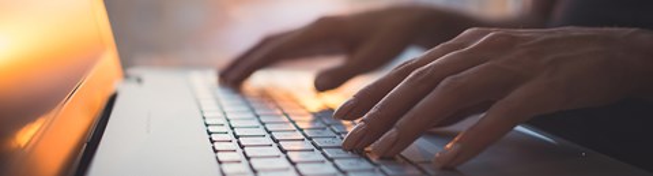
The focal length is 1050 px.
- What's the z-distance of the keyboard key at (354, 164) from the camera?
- 39.5 cm or so.
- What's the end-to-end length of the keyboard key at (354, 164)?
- My estimate is 1.5 cm.
